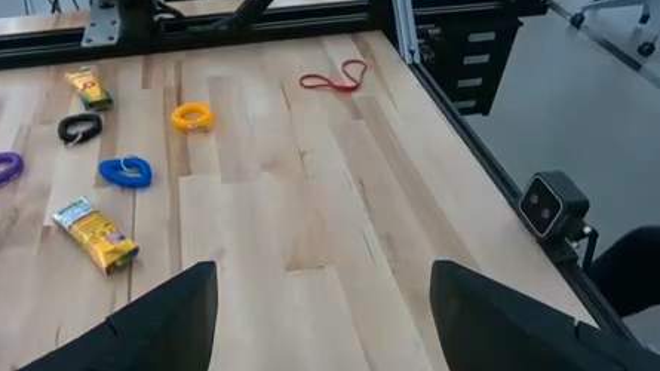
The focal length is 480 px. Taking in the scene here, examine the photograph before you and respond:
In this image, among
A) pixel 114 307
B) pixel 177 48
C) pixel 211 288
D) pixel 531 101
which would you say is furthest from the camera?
pixel 531 101

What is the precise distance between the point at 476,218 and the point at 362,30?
0.398m

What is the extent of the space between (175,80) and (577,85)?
84.32 inches

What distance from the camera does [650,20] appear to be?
8.915 ft

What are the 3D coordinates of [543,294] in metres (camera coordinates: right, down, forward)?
(0.172, 0.089, 0.405)

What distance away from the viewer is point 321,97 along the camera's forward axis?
60.9 centimetres

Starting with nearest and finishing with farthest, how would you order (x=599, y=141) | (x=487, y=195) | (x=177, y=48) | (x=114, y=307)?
(x=114, y=307), (x=487, y=195), (x=177, y=48), (x=599, y=141)

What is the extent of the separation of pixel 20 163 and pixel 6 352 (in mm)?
228

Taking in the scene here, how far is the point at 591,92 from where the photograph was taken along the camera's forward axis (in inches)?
88.40

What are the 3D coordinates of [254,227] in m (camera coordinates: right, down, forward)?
(-0.071, 0.039, 0.442)

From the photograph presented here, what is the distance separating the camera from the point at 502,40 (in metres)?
0.811

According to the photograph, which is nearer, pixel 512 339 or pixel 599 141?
pixel 512 339

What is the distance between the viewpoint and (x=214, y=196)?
469 mm

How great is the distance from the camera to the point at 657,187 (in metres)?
1.798

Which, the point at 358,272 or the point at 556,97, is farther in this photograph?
the point at 556,97

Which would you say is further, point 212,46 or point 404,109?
point 212,46

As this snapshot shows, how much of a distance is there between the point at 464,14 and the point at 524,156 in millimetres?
1243

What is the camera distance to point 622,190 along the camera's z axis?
5.823ft

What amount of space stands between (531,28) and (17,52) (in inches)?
103.87

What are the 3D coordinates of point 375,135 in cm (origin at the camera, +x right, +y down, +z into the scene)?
(5.1, -5.6, 55.6)

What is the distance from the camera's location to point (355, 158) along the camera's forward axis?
0.525m

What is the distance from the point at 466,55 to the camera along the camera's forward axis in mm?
815

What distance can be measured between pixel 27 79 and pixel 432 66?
61.2cm
